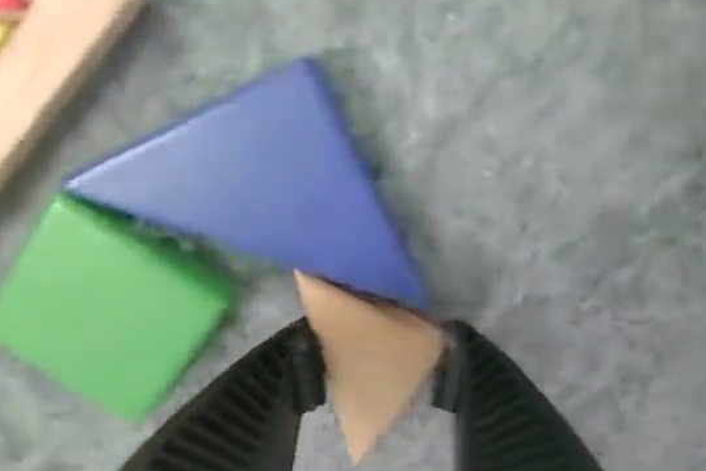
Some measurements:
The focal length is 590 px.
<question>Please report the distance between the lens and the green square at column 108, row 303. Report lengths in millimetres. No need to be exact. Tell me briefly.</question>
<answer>Depth: 111 mm.</answer>
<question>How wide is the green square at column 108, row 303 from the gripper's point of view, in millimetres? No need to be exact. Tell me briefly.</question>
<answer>36 mm, roughly.</answer>
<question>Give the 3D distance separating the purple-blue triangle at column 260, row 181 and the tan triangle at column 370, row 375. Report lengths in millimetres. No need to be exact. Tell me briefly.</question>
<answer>44 mm</answer>
